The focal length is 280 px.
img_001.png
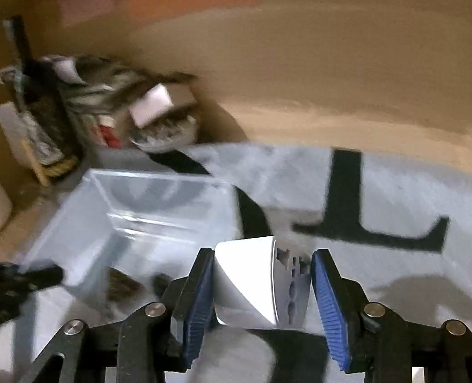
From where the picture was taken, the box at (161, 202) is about 27.0 centimetres away.
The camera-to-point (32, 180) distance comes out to 44.8 centimetres.
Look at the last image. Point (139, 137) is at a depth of 38.7 centimetres.
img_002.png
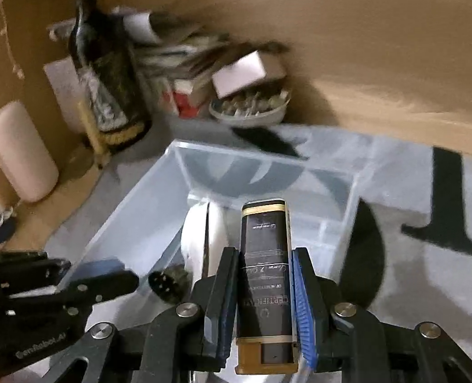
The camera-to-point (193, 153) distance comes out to 23.4 centimetres.
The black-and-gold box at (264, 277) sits 10.5 centimetres from the camera.
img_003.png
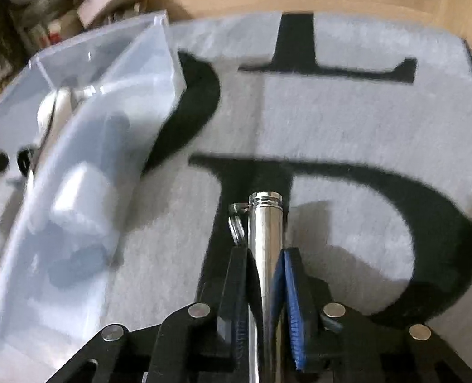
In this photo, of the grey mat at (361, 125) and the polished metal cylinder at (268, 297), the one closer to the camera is the polished metal cylinder.
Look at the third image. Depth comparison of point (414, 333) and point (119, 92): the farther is point (119, 92).
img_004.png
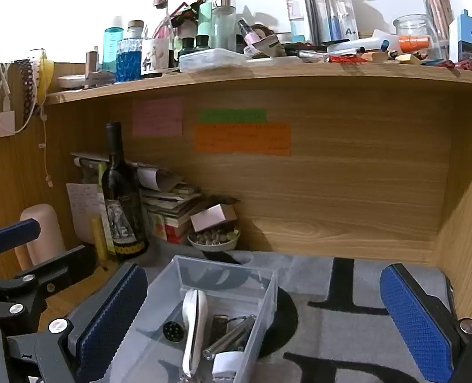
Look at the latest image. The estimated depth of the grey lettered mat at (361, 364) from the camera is 27.2 centimetres.
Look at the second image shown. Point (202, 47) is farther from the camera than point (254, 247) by 18.8 centimetres.
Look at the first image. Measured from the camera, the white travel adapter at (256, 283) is 9.8 centimetres away.
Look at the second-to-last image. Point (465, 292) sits 10.0 centimetres from the camera.
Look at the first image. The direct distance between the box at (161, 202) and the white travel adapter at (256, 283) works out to 19.2 centimetres.
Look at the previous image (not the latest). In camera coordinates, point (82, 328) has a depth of 12.9 centimetres.
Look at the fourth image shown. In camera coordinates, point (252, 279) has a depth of 38.9 centimetres.
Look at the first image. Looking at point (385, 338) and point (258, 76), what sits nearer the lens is point (385, 338).
